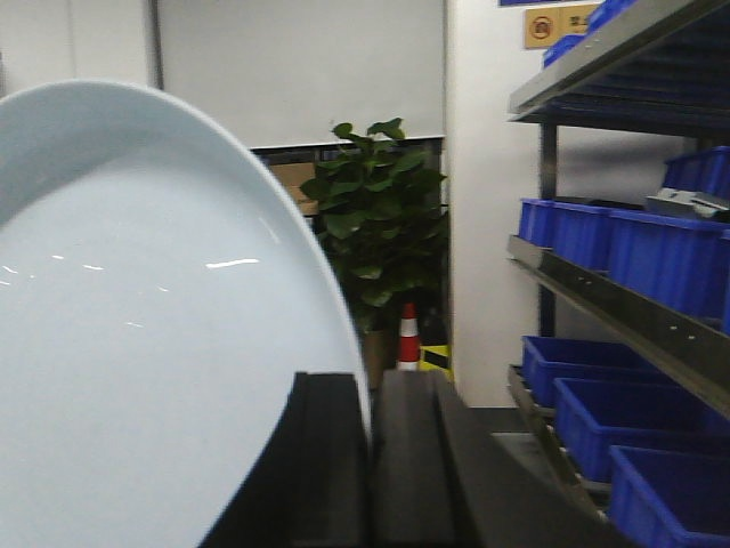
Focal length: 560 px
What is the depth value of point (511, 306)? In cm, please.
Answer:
224.8 centimeters
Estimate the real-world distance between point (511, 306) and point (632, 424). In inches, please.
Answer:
26.9 inches
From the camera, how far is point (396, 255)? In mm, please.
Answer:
2673 millimeters
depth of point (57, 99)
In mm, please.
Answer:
173 millimeters
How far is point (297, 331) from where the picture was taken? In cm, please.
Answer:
15.8 centimeters
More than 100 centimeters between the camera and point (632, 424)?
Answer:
yes
